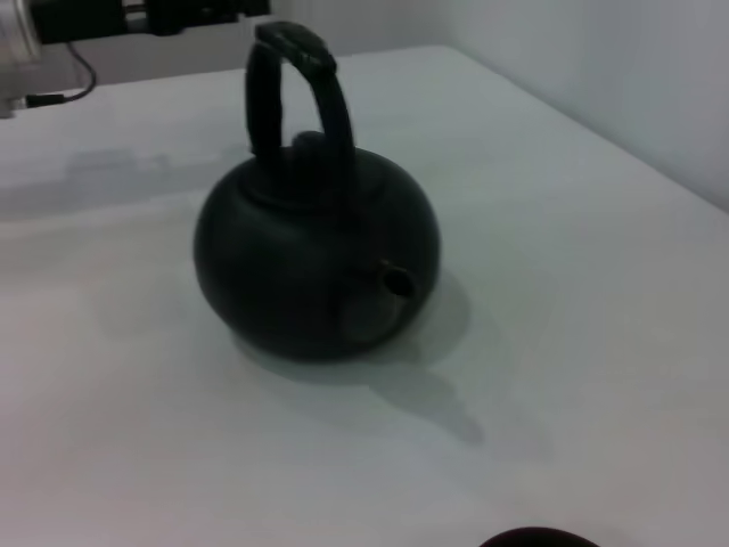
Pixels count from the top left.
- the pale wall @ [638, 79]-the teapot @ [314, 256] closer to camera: The teapot
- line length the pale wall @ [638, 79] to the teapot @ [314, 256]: 35.9 cm
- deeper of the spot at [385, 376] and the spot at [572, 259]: The spot at [572, 259]
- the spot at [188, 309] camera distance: 40.3 cm
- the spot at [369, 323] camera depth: 30.7 cm
